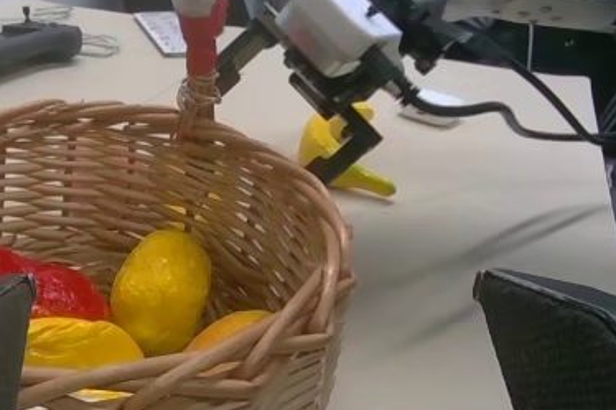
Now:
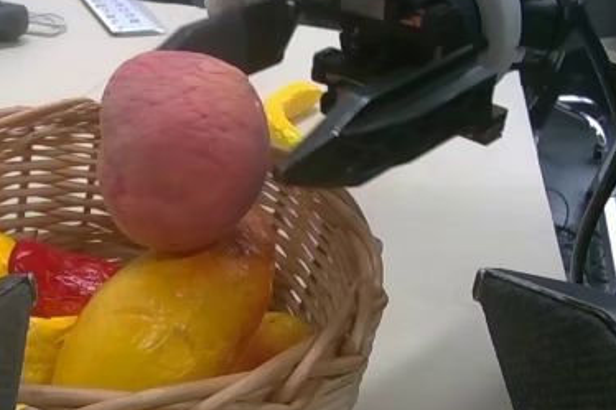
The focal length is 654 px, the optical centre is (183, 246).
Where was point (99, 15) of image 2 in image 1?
[153, 37]
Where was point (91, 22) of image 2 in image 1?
[145, 43]
